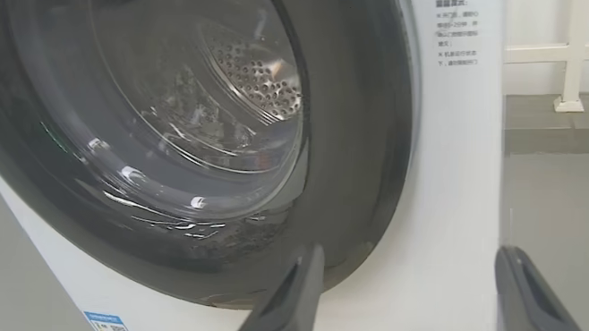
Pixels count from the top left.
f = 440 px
Is the camera closer to point <112, 120> than to point <27, 306>?
yes

Could you check which is nearer to the camera, point <570, 101> or point <454, 122>?
Point <454, 122>, I think.

please estimate depth for point <352, 209>
A rough figure will do.
Depth: 342 mm.

What's the z-distance of point <495, 185> from the camera? A rough figure will do.
Roughly 333 mm from the viewpoint.

how far is point <112, 120> from point <27, 306> in real life
A rough figure will do.
roughly 636 mm

Say the depth of point <476, 63>. A rough figure will do.
Roughly 296 mm from the viewpoint.

Distance, point <570, 101> to point <454, 122>? A rough figure will do.
It comes to 806 mm.

